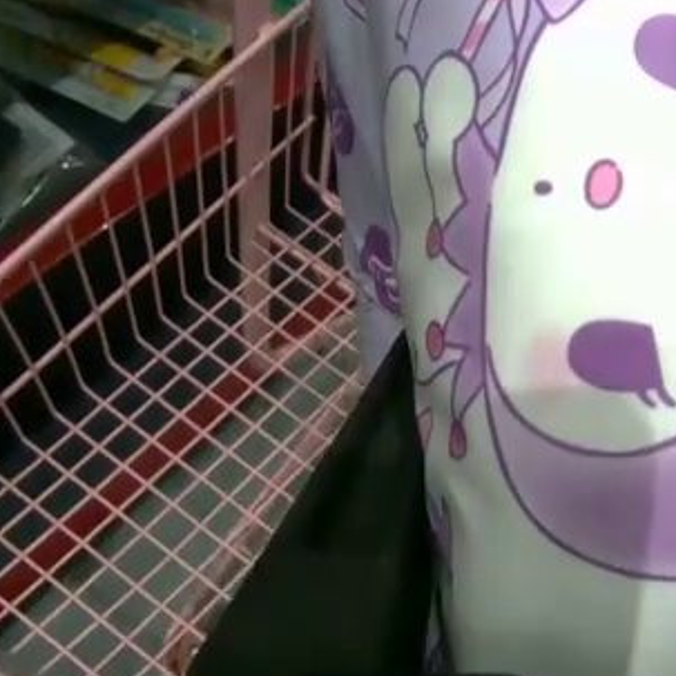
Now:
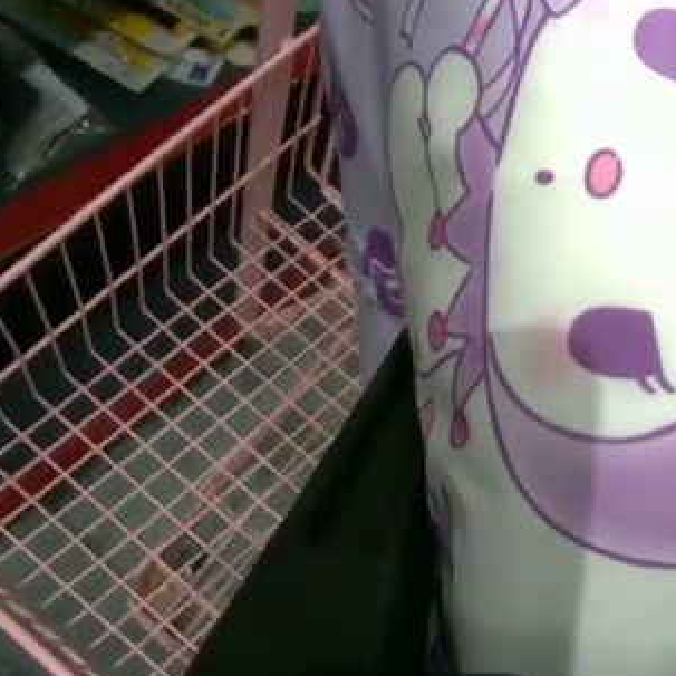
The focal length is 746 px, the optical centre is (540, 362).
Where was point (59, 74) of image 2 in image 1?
[41, 111]
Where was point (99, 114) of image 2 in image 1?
[84, 148]
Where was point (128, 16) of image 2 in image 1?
[108, 46]
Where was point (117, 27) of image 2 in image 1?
[97, 58]
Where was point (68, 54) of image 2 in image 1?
[48, 90]
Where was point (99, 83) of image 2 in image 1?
[83, 117]
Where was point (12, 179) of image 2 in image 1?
out of view
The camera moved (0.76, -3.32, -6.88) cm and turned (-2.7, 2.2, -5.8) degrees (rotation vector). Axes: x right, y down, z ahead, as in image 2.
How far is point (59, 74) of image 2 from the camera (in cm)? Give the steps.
Same point in image 1: (41, 111)
Lens distortion: small
Without the rotation = (41, 111) rotated by (2.7, -2.2, 5.8) degrees = (20, 11)
Disparity in y = 11 − 74 = -63 px
Pixels from centre = 11 − 362 = -351 px
Depth = (focal length × move down − pixels from centre × move ahead) ÷ disparity = (746 × (-3.32) − (-351) × (-6.88)) ÷ (-63) = (-2476.72 − 2414.88) ÷ (-63) = -4891.6 ÷ (-63) = 77.6 cm
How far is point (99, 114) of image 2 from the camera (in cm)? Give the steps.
Same point in image 1: (84, 148)
Lens distortion: small
Without the rotation = (84, 148) rotated by (2.7, -2.2, 5.8) degrees = (63, 55)
Disparity in y = 55 − 114 = -59 px
Pixels from centre = 55 − 362 = -307 px
Depth = (focal length × move down − pixels from centre × move ahead) ÷ disparity = (746 × (-3.32) − (-307) × (-6.88)) ÷ (-59) = (-2476.72 − 2112.16) ÷ (-59) = -4588.88 ÷ (-59) = 77.8 cm
